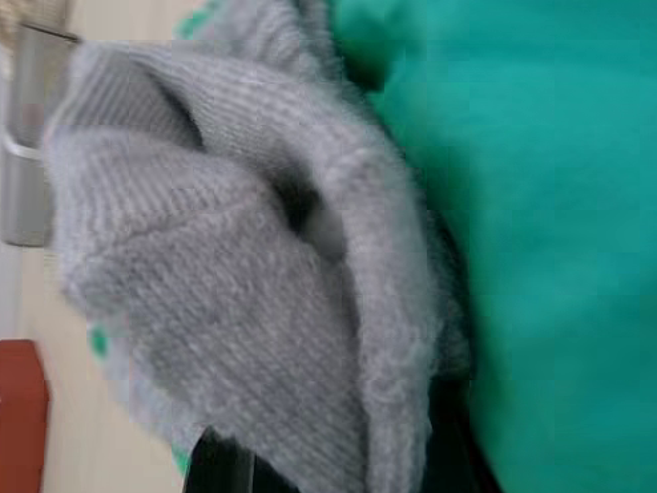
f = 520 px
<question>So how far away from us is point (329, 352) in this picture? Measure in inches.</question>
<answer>2.4</answer>
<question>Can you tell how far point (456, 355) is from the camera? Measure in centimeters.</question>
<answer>6.8</answer>
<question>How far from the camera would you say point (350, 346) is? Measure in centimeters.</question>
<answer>6.1</answer>
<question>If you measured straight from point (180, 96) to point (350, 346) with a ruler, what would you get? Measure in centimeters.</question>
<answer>4.9</answer>
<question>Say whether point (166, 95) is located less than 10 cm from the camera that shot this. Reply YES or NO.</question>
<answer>YES</answer>
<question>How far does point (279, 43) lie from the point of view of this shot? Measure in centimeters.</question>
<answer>8.4</answer>
